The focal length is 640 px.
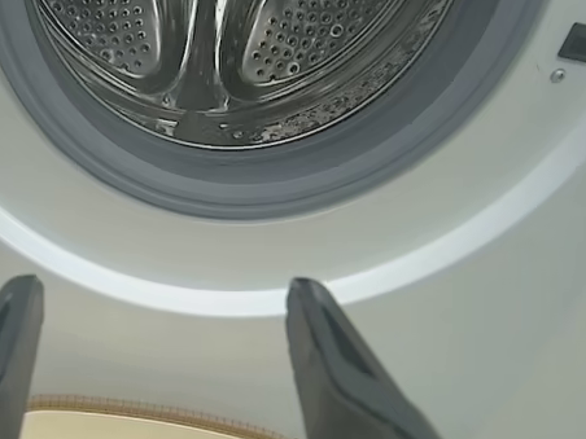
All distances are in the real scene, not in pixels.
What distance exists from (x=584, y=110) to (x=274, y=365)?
28.0 centimetres

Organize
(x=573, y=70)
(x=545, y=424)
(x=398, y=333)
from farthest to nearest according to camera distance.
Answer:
(x=545, y=424) > (x=398, y=333) > (x=573, y=70)

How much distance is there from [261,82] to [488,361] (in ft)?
1.240

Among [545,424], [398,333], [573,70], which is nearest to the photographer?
[573,70]

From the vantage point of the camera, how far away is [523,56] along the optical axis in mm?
419

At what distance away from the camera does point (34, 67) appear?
14.57 inches

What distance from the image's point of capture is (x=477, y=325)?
0.519 m

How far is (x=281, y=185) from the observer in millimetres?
448

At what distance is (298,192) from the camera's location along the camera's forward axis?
45.0 cm

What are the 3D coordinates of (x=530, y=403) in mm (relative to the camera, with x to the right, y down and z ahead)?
(288, 228, 866)

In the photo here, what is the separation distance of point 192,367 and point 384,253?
0.173 meters

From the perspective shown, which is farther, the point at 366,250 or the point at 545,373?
the point at 545,373

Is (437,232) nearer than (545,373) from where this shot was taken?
Yes

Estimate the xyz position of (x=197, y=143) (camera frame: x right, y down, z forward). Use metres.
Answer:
(-0.068, -0.054, 0.457)

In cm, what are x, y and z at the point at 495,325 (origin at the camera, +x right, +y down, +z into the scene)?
(14.9, 8.0, 52.2)

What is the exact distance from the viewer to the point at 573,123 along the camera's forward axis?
1.455 ft

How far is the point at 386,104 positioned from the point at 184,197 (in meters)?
0.149

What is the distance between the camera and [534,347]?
54.2 cm

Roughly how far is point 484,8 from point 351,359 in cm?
35.7

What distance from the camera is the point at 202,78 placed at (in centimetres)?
72.3

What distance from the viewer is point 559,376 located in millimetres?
942

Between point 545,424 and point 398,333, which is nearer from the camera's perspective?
point 398,333

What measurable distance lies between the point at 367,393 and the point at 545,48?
381 mm
